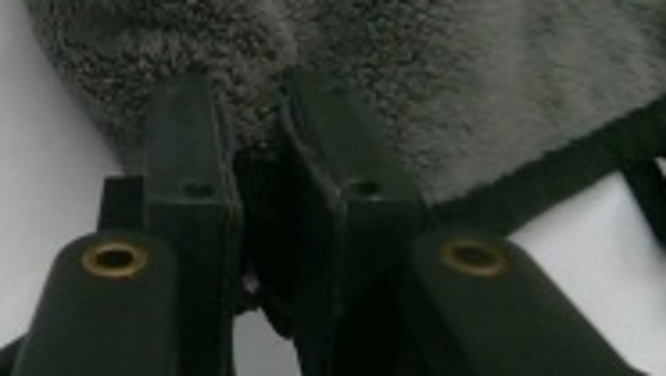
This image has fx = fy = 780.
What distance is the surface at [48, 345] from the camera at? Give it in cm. Roughly 5.8 cm.
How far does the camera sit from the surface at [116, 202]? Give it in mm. Its depth is about 84 mm.
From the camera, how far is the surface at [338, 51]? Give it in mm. The surface at [338, 51] sits about 139 mm away.
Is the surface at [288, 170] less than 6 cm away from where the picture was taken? No
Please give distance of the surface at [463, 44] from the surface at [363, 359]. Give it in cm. approx 8.6 cm
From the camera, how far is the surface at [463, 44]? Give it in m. Depth: 0.155 m.
